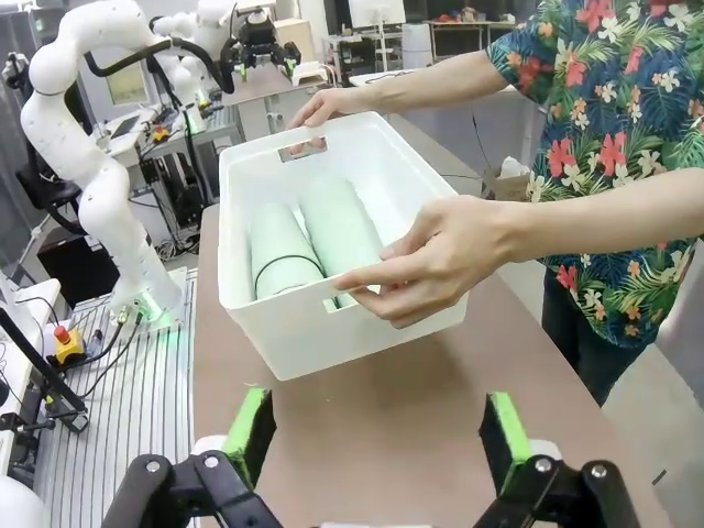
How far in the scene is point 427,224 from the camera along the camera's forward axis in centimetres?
33.9

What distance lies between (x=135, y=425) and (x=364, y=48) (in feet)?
17.034

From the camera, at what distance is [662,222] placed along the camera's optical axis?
316mm

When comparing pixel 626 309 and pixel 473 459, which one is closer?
pixel 473 459

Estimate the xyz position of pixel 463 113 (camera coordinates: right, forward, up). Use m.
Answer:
(1.214, 3.962, 1.798)

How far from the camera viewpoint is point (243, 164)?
2.081 ft

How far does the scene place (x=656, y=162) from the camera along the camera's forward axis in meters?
0.427

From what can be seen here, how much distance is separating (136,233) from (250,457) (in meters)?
0.897

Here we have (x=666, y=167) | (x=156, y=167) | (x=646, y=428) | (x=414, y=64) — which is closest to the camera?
(x=666, y=167)

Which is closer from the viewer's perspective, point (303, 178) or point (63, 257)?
point (303, 178)

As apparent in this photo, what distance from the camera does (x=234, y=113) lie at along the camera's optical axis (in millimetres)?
2393

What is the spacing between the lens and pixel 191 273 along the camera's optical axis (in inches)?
43.89

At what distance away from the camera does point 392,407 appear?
0.564 metres

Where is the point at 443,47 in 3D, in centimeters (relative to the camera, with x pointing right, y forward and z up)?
(145.8, 548.4, 369.5)

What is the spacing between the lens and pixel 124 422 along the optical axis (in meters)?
0.733

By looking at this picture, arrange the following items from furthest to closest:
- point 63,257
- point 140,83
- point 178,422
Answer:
1. point 140,83
2. point 63,257
3. point 178,422

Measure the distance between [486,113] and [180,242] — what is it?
3357 mm

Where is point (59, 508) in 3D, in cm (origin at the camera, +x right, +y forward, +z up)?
(-62.6, 56.3, -49.4)

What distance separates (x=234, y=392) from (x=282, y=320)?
0.285 m

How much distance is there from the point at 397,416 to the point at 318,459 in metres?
0.131

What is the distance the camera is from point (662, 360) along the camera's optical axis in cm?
148.7

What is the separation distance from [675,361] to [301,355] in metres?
1.978

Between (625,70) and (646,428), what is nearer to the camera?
(625,70)
